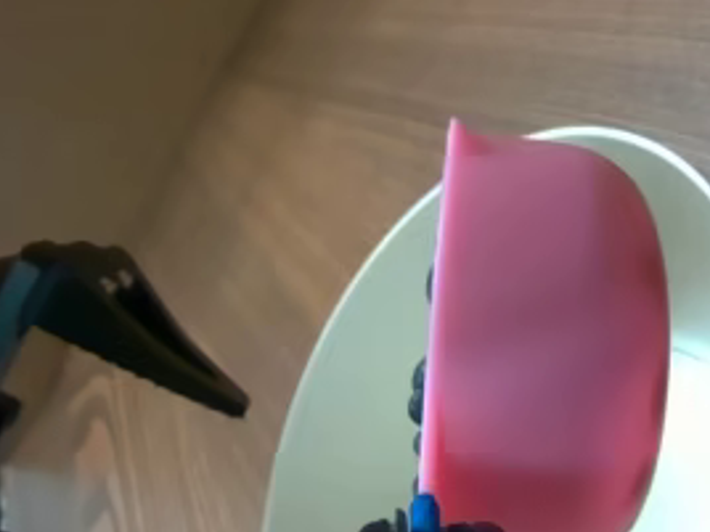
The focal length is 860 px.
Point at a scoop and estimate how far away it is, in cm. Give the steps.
Location: (547, 321)
Endpoints: (430, 343), (665, 361)
Span in the image = sqrt((665 - 430)^2 + (361 - 343)^2) = 236 px
Actual span ≈ 3.6 cm
Distance from the camera = focal length * actual span / span in the image = 860 * 3.6 / 236 = 13.1 cm
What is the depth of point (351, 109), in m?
0.600
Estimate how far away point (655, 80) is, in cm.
36.3
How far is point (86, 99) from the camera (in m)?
0.853
